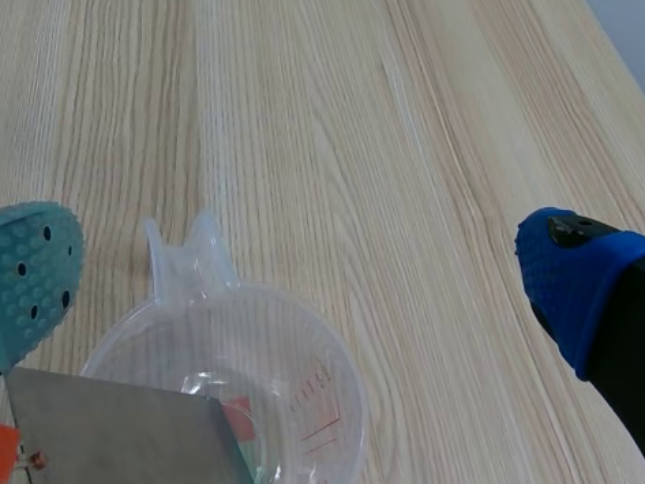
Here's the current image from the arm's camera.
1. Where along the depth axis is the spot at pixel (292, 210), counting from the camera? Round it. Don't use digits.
Thirty-two centimetres
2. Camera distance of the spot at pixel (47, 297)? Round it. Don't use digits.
Ten centimetres
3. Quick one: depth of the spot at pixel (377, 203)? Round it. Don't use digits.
Thirty-four centimetres
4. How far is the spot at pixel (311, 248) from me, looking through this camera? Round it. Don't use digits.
Thirty-one centimetres
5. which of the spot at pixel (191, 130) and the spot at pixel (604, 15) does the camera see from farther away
The spot at pixel (604, 15)
